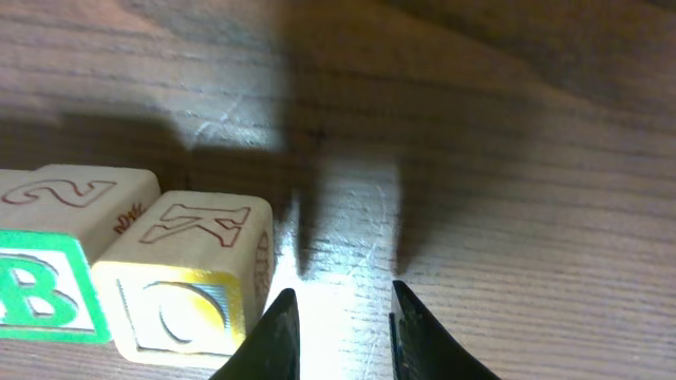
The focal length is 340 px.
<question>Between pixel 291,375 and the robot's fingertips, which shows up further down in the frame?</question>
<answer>pixel 291,375</answer>
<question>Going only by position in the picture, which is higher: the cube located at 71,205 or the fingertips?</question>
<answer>the cube located at 71,205</answer>
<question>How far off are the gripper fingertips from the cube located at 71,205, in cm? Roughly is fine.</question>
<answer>7</answer>
